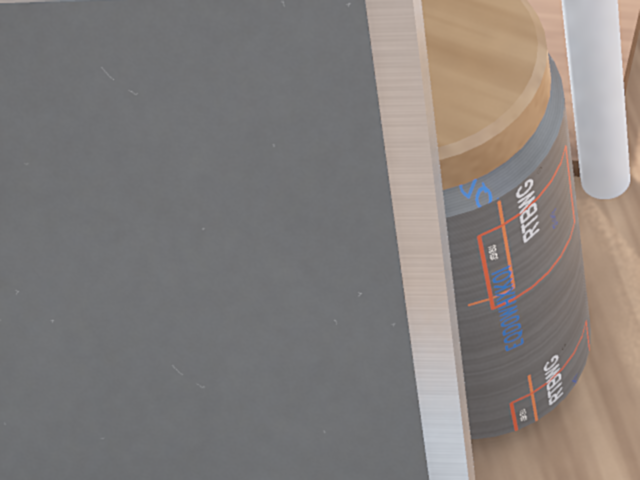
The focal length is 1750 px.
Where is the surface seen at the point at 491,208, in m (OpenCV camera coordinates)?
(0.040, -0.007, 0.409)

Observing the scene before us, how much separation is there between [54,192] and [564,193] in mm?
133

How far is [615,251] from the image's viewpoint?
52.6cm

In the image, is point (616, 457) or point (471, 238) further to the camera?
point (616, 457)

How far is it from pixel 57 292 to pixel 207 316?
34mm

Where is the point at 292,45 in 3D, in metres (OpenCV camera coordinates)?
(-0.005, -0.037, 0.336)

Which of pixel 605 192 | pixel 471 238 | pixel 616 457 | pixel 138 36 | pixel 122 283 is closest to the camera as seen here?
pixel 138 36

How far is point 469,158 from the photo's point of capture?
397 millimetres

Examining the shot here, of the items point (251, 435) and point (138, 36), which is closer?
point (138, 36)

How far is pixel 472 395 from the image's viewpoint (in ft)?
1.549

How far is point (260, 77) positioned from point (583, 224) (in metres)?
0.215

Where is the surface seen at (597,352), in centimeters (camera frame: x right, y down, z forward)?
(8.0, 3.3, 50.7)

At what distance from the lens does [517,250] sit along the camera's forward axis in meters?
0.427

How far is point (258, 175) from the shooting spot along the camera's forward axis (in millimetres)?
356

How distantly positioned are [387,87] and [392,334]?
0.202 feet

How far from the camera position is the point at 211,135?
352mm

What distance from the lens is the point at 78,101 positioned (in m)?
0.353

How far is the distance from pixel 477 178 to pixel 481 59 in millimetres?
28

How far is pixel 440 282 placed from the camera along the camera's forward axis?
364 millimetres

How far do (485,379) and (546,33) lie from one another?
0.494ft

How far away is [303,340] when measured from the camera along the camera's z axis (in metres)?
0.380

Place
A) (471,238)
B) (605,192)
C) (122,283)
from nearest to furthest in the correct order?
(122,283) < (471,238) < (605,192)
